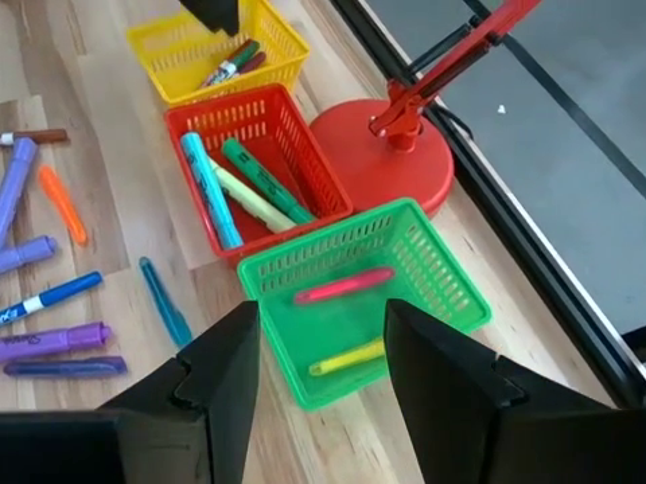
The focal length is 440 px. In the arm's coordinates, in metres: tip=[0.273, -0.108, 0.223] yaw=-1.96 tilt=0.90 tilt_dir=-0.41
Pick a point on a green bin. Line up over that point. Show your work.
Green bin: pixel (370, 303)
Going straight down, the gripper lands at: (291, 435)
Gap right in the image ≈ 0.066 m
Gap up in the image ≈ 0.102 m
Image right, in the arm's axes = (cos(yaw), sin(yaw)) = (cos(-1.96), sin(-1.96)) = (-0.379, -0.925)
Image up, in the arm's axes = (-sin(yaw), cos(yaw)) = (0.925, -0.379)
Move = gap right * image right + gap up * image up = 0.066 * (-0.379, -0.925) + 0.102 * (0.925, -0.379) = (0.069, -0.100) m
Goal = tip + move = (0.273, -0.108) + (0.069, -0.100) = (0.342, -0.208) m
Length of the move = sqrt(0.069^2 + (-0.100)^2) = 0.121 m
Already lined up (within 0.02 m)? 0.121 >= 0.02, so no
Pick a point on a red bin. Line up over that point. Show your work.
Red bin: pixel (249, 175)
Going straight down, the gripper lands at: (291, 435)
Gap right in the image ≈ -0.039 m
Gap up in the image ≈ 0.217 m
Image right, in the arm's axes = (cos(yaw), sin(yaw)) = (cos(-1.96), sin(-1.96)) = (-0.379, -0.925)
Image up, in the arm's axes = (-sin(yaw), cos(yaw)) = (0.925, -0.379)
Move = gap right * image right + gap up * image up = -0.039 * (-0.379, -0.925) + 0.217 * (0.925, -0.379) = (0.216, -0.046) m
Goal = tip + move = (0.273, -0.108) + (0.216, -0.046) = (0.489, -0.154) m
Length of the move = sqrt(0.216^2 + (-0.046)^2) = 0.221 m
Already lined up (within 0.02 m)? 0.221 >= 0.02, so no
